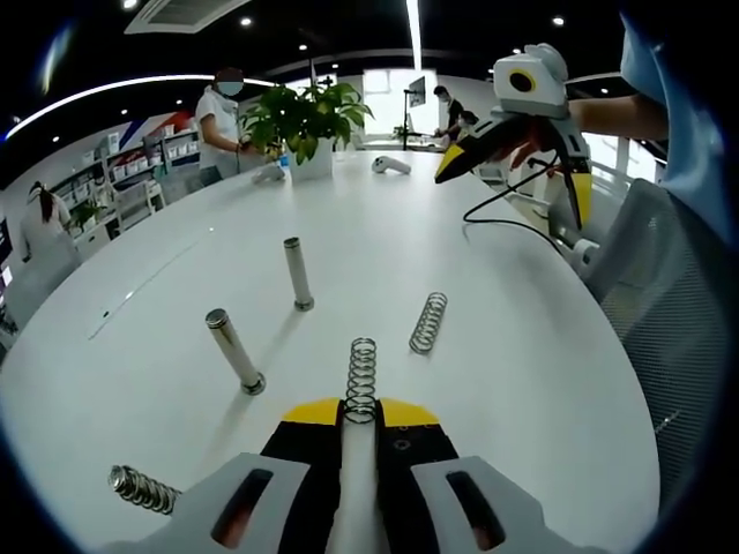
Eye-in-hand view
What's the additional depth of the spot at <390, 221> compared with the spot at <385, 236>? Round it.
2 in
What's the additional depth of the spot at <288, 146> compared with the spot at <430, 305>? Round it.
15 in
What's the additional depth of the spot at <207, 111> compared with the spot at <427, 306>? Round it.
26 in
Could you estimate how far the spot at <174, 155> is from the camera? Round it.
135 in
